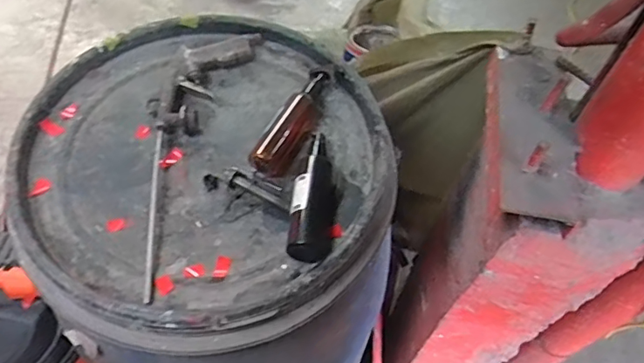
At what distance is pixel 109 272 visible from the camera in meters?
0.519

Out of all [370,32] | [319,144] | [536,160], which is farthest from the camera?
[370,32]

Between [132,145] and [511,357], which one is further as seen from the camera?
[511,357]

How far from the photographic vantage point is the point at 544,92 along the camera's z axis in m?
0.584

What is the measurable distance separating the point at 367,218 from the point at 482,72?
275 mm

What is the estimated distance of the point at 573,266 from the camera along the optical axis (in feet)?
1.868

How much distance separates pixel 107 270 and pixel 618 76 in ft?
1.652

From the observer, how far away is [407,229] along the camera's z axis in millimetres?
1081

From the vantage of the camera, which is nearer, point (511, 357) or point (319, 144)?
point (319, 144)

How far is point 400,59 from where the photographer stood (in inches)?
31.99

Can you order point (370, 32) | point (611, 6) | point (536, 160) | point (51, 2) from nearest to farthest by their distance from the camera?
point (611, 6), point (536, 160), point (370, 32), point (51, 2)

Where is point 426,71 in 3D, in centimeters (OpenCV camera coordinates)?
(14.6, -15.4, 74.7)

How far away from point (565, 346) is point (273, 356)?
0.526 meters

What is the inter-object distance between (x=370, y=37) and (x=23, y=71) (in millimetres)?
1192

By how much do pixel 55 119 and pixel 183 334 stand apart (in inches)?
11.66

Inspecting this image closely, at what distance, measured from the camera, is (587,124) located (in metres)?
0.511

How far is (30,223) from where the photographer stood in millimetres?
530

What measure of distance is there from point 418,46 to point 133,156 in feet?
1.385

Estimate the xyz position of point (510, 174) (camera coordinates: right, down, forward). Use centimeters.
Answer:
(18.3, -0.7, 52.0)

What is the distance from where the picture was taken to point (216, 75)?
0.662 meters

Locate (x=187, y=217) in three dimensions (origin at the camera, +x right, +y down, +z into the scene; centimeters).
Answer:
(-14.3, 3.8, 56.5)

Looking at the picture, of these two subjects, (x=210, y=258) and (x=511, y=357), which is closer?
(x=210, y=258)

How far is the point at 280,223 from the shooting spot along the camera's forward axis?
559 mm
